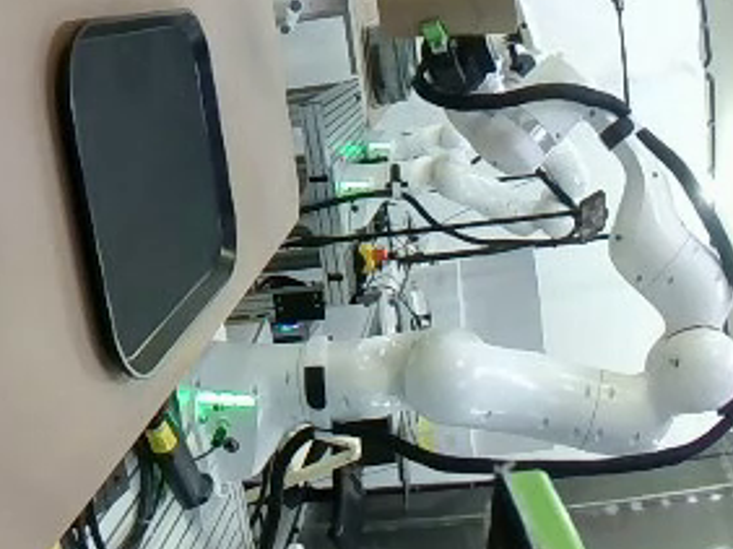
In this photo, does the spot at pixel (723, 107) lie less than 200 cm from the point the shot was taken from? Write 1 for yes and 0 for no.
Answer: 0
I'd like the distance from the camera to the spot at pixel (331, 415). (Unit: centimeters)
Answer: 119.6 cm
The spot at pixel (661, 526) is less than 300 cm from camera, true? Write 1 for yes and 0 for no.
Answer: 0
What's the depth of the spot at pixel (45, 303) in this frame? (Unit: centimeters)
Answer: 57.1 cm
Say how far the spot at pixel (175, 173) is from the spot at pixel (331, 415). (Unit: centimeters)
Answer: 45.5 cm
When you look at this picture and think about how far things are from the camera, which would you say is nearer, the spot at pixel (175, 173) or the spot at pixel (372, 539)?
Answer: the spot at pixel (175, 173)
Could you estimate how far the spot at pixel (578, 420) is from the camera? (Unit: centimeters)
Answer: 118.0 cm
